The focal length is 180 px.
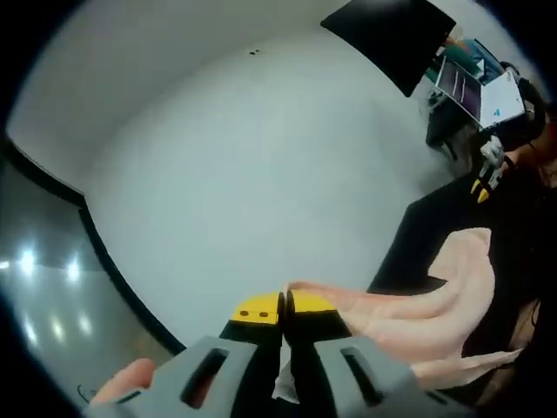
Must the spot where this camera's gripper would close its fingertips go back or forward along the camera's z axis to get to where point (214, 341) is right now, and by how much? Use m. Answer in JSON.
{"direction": "back", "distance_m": 0.068}

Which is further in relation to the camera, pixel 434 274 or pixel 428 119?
pixel 428 119

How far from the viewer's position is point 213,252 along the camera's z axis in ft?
2.30

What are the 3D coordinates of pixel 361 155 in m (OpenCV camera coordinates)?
(0.441, -0.307, 0.939)

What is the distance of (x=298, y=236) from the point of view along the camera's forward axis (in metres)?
0.77

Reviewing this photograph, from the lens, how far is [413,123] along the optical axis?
1147 millimetres

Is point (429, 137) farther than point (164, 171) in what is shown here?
Yes

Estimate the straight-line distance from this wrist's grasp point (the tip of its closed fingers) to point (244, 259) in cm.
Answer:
62.4

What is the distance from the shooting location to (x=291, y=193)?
817 mm

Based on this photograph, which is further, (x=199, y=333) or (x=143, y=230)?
(x=143, y=230)

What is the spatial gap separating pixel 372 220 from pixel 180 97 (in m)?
1.37

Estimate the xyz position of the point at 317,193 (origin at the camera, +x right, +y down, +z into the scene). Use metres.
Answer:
(0.157, -0.075, 0.836)

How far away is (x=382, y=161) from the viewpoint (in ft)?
3.13

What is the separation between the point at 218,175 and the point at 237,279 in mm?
462

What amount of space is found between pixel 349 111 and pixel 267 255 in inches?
39.75

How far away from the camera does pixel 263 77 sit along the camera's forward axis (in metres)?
1.03

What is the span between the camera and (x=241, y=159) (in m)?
0.83

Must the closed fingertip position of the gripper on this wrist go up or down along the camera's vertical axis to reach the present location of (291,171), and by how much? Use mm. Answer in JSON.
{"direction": "up", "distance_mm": 228}

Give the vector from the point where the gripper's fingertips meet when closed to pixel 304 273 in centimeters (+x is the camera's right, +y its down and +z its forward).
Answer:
(9.0, 21.3, 60.5)

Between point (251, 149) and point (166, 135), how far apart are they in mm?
506

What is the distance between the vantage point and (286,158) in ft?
2.83

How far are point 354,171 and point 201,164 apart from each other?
2.525ft

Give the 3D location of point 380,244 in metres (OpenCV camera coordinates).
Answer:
(0.486, 0.170, 0.815)

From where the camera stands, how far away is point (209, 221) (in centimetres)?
73.1

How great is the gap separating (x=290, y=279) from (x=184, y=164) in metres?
0.72

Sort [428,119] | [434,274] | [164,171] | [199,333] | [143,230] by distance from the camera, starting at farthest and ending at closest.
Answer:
1. [428,119]
2. [164,171]
3. [143,230]
4. [199,333]
5. [434,274]

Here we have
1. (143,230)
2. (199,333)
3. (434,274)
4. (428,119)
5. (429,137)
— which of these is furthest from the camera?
(428,119)
